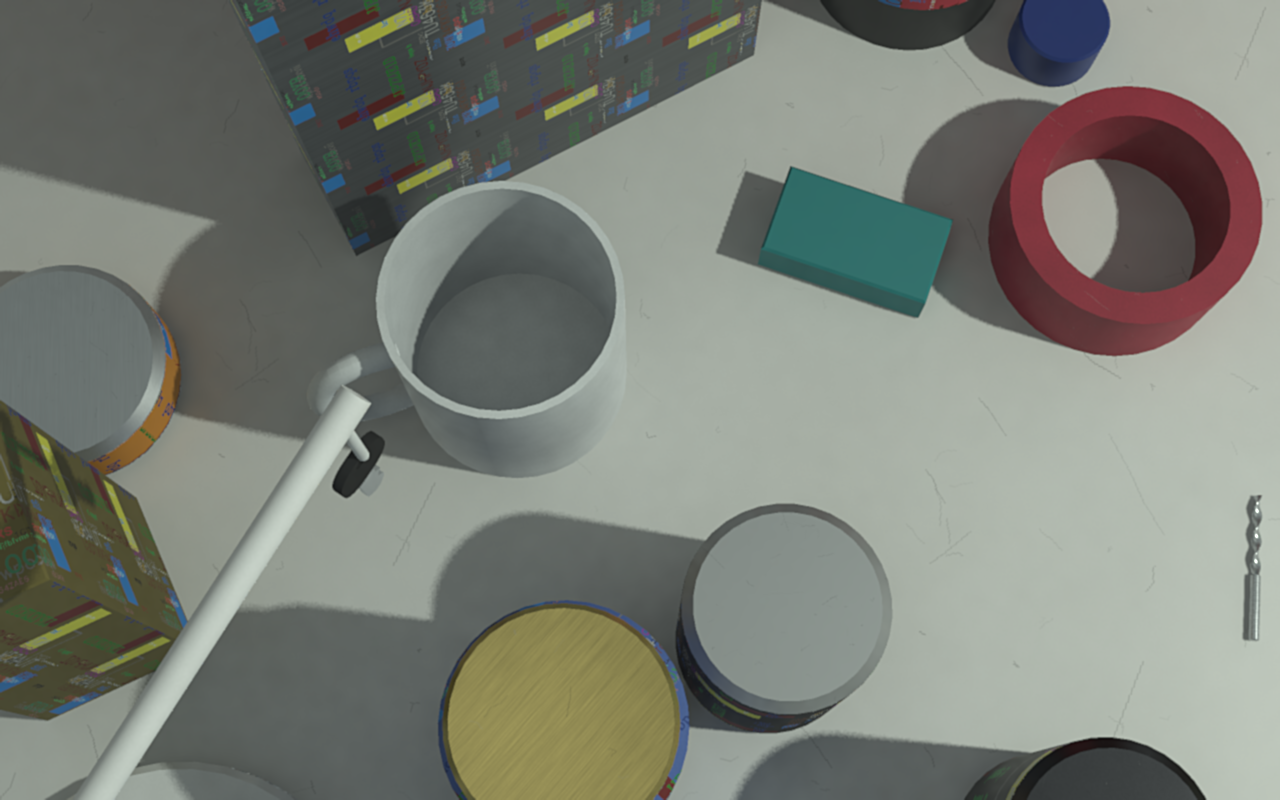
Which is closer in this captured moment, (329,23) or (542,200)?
(329,23)

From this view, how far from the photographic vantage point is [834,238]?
759mm

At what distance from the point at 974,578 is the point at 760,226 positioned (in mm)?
175

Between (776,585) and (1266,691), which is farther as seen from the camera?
(1266,691)

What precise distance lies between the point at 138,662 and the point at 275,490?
0.862 ft

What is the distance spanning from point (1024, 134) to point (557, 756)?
0.362 metres

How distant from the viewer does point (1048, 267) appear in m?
0.729

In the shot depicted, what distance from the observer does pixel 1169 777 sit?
0.620m

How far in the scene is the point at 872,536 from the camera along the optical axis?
0.751 metres

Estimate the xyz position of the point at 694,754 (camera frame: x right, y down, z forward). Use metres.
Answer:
(0.022, 0.142, 0.730)

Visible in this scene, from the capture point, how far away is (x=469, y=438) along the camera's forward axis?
0.696m

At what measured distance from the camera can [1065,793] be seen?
0.618 metres

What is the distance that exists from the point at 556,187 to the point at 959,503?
21.8 cm

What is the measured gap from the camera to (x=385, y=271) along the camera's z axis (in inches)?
26.31

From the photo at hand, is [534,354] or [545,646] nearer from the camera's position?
[545,646]

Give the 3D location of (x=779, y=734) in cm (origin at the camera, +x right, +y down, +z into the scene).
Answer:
(5.6, 13.4, 73.1)

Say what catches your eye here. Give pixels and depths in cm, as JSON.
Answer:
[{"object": "block", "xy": [855, 242], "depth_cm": 75.8}, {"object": "key", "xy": [361, 470], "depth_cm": 53.0}]

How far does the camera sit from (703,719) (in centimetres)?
73.3
